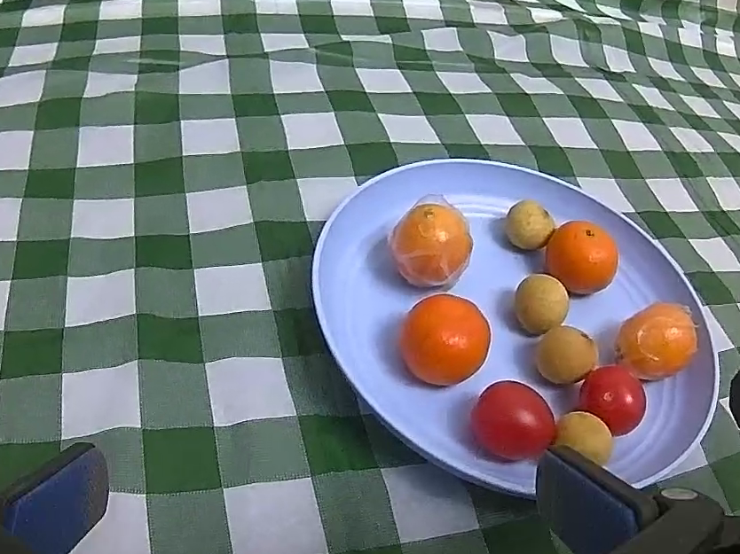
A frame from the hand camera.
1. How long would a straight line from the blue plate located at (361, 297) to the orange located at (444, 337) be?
0.053 m.
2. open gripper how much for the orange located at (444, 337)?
0.037 m.
